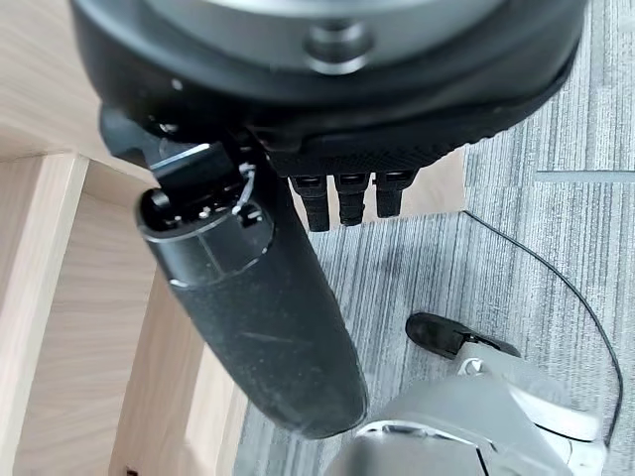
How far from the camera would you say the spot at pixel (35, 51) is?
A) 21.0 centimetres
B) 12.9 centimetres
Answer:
A
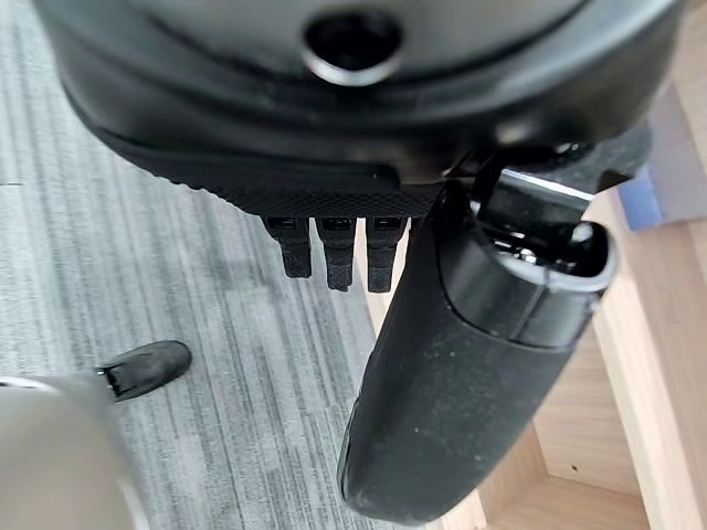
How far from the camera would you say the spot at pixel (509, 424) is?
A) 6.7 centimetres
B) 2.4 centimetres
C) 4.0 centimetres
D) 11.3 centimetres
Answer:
A
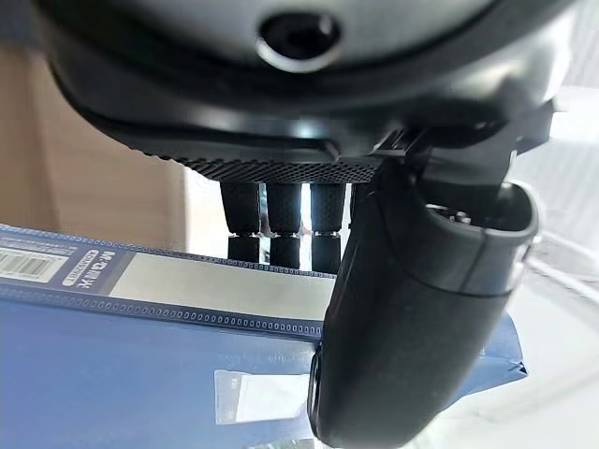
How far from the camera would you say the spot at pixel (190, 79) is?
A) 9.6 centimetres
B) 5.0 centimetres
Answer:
B
